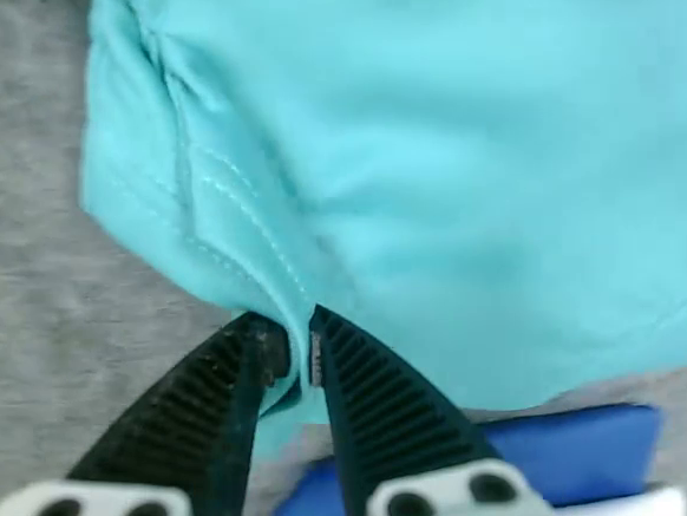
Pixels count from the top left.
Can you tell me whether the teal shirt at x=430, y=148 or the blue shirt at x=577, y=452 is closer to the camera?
the teal shirt

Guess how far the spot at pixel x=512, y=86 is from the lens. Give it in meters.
roughly 0.143 meters

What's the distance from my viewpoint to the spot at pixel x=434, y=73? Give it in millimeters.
roughly 138 millimeters

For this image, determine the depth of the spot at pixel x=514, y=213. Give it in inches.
roughly 6.3 inches

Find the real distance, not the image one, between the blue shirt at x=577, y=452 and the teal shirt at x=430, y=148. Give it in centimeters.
roughly 13.5 centimeters

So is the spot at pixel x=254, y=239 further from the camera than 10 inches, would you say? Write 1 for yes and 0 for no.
0

